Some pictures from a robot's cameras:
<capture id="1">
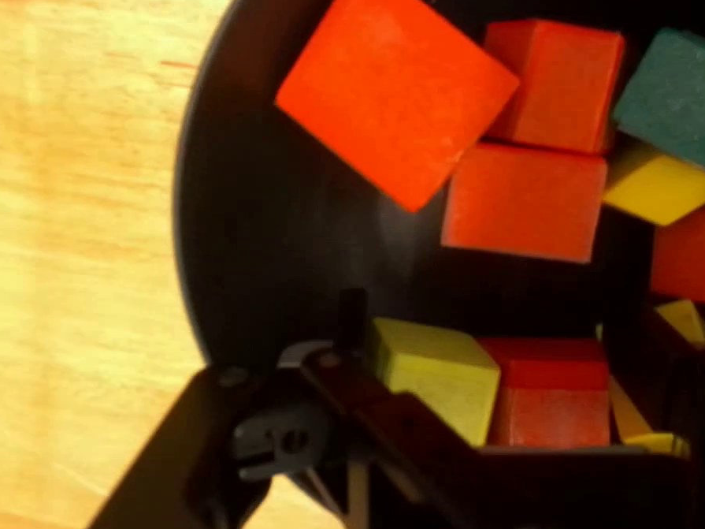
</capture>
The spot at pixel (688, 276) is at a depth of 152 mm.
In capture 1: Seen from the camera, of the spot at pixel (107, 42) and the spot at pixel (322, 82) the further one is the spot at pixel (107, 42).
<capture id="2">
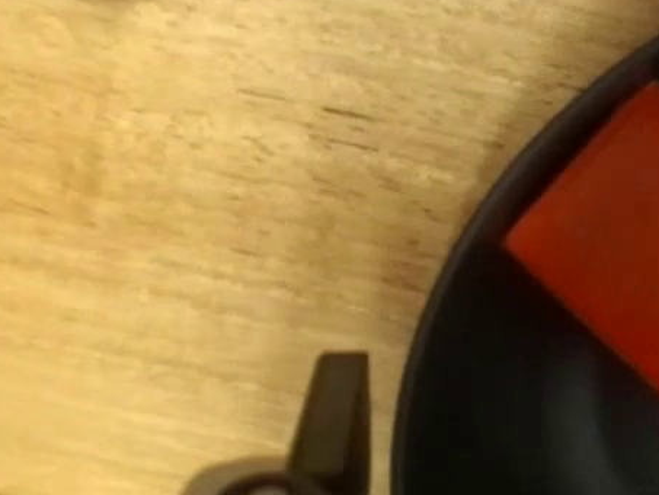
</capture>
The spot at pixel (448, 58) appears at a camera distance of 225 mm.
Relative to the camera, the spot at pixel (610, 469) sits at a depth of 231 mm.
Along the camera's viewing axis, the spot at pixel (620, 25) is 218 mm out.
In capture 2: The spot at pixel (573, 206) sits 186 mm from the camera.
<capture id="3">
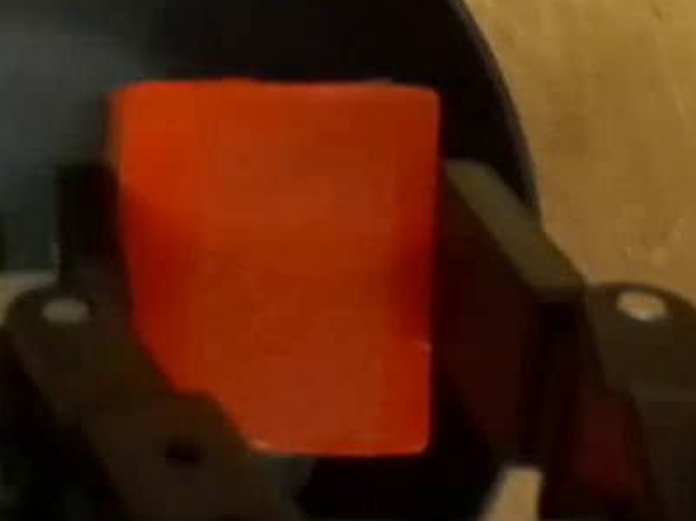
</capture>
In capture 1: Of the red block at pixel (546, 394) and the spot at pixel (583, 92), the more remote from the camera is the red block at pixel (546, 394).
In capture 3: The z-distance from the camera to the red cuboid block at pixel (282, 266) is 161 mm.
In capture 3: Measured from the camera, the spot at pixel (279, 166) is 159 mm away.
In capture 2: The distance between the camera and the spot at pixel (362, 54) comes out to 228 mm.
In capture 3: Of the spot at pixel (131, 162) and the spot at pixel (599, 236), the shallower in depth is the spot at pixel (131, 162).
